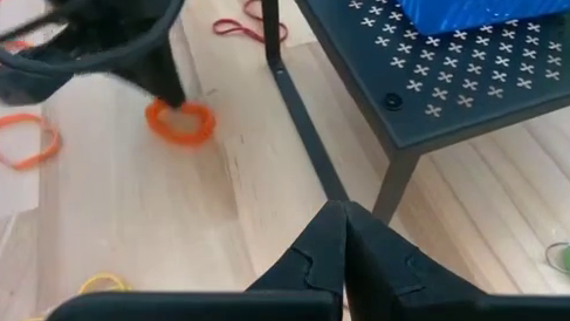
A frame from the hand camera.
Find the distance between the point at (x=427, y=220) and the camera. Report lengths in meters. That's 0.275 m.
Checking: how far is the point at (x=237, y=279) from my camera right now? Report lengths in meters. Around 0.259 m.
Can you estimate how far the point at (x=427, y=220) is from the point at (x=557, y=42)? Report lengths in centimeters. Straight line: 14.6 cm.
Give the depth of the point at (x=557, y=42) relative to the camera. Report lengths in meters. That's 0.176 m.
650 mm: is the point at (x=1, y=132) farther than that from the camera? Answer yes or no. No.
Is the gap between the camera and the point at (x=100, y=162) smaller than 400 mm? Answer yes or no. Yes.
